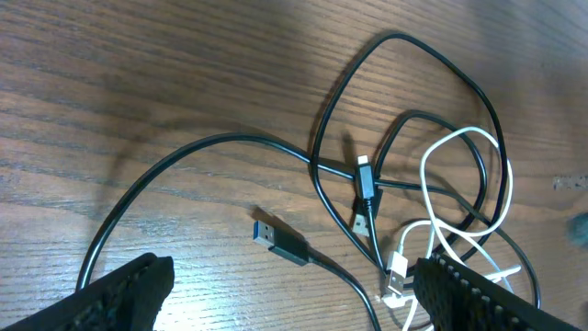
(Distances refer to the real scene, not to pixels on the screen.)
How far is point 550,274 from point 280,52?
0.369m

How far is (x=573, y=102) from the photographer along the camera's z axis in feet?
1.090

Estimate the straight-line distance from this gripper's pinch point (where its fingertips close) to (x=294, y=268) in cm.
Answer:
10.2

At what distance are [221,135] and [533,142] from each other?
1.025 feet

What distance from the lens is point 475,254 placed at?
0.268 m

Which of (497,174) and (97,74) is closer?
(97,74)

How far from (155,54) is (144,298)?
0.417 ft

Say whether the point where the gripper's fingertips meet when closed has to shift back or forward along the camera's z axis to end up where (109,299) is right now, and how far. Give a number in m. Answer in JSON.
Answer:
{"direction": "back", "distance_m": 0.031}

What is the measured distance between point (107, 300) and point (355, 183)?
164mm

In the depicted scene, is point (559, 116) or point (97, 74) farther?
point (559, 116)

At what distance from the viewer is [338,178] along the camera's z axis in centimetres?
20.4

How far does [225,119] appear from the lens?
0.561ft

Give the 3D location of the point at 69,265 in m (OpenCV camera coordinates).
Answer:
(-0.109, 0.048, 0.141)

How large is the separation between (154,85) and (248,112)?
5.2cm

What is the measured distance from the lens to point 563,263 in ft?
1.088

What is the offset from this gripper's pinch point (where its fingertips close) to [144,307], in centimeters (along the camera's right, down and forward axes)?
(-3.7, 0.2, -2.1)

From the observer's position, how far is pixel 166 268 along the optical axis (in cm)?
8.6

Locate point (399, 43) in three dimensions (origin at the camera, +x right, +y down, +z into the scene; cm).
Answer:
(7.8, -9.2, 22.4)

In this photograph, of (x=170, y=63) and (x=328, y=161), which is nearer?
(x=170, y=63)

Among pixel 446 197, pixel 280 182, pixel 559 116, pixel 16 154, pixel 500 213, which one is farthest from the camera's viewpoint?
pixel 559 116

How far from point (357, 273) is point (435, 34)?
0.198 m

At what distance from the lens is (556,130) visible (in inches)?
12.52

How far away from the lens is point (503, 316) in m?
0.059

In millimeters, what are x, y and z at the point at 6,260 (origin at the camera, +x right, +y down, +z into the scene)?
(-129, 42, 132)

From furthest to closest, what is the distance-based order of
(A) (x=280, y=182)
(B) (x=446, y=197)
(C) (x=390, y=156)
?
(B) (x=446, y=197) > (C) (x=390, y=156) > (A) (x=280, y=182)

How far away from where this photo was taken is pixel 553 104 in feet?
1.034

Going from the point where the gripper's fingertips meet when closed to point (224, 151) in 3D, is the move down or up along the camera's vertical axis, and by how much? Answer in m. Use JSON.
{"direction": "up", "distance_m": 0.042}
